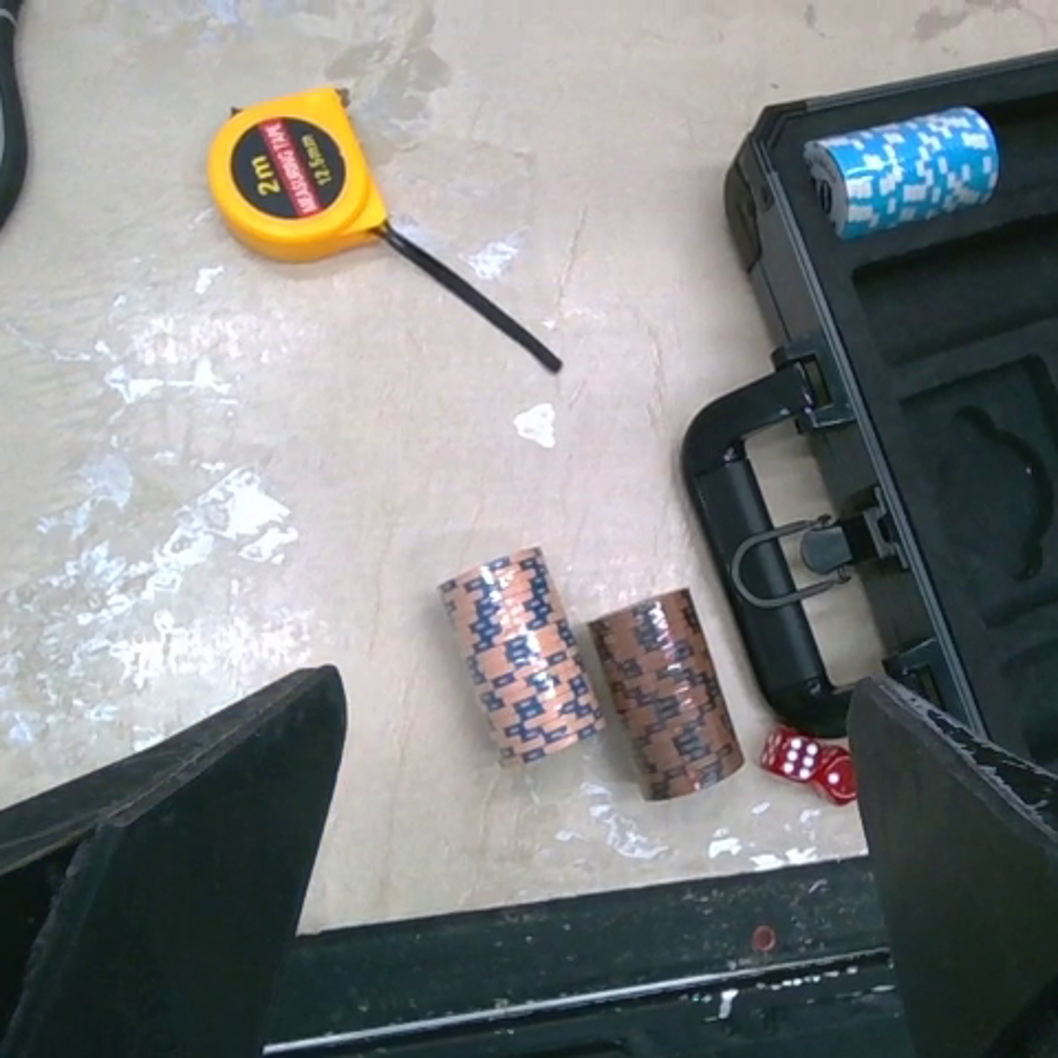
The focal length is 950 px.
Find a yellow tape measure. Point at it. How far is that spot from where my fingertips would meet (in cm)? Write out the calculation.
Where the fingertips would meet: at (595, 690), depth ≈ 14.8 cm
Yellow tape measure: at (289, 170), depth ≈ 34.6 cm
Forward = object depth - fingertip depth = 34.6 - 14.8 = 19.8 cm
Right of the fingertips ≈ -12.2 cm
Down from the fingertips ≈ -15.7 cm
Distance = √(forward² + right² + down²) = √(19.8² + (-12.2)² + (-15.7)²) = 28.1 cm
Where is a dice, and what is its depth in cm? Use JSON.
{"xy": [803, 759], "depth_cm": 36.3}
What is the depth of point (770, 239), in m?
0.367
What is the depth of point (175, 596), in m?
0.335
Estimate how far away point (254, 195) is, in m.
0.342
